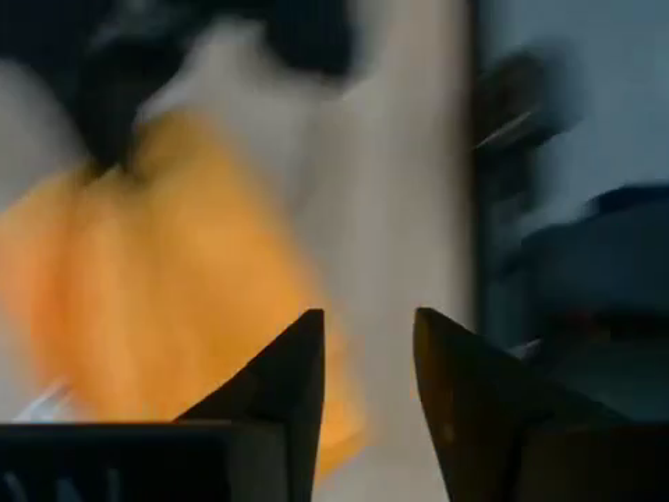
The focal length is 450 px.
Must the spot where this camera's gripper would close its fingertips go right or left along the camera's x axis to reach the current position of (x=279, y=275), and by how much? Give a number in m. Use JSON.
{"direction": "left", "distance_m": 0.034}

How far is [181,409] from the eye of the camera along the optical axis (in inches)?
7.35

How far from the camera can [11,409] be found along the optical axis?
172mm

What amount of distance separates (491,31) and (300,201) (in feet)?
0.572

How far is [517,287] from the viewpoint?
24.3 centimetres

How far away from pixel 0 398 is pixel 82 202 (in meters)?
0.086

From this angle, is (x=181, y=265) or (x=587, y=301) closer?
(x=181, y=265)

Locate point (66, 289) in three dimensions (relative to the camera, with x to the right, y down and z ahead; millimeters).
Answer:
(-114, 16, 188)

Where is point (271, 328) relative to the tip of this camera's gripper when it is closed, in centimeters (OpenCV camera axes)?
(-3.7, 1.5, 9.6)

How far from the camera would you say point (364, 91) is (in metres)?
0.255

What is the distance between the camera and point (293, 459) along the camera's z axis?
0.067 meters

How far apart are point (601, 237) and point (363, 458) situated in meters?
0.177

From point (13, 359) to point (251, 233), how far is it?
11.1 cm

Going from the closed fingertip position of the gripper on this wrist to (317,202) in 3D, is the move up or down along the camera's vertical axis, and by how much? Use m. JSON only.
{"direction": "up", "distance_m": 0.045}

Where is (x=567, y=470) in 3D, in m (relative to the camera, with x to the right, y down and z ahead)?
(0.024, 0.023, 0.047)

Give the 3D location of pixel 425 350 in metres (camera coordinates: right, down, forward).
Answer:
(0.018, 0.020, 0.089)

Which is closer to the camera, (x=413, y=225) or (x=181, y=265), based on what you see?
(x=181, y=265)

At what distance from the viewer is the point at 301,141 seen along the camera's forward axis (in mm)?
236

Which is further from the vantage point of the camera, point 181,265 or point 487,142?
point 487,142

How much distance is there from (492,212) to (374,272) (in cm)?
8.0

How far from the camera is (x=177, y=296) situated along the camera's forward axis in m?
0.200

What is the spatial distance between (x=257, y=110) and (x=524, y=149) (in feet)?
0.483

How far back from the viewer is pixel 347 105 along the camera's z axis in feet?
0.819

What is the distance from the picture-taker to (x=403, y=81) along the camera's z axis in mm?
264

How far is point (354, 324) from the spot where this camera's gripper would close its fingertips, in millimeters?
109
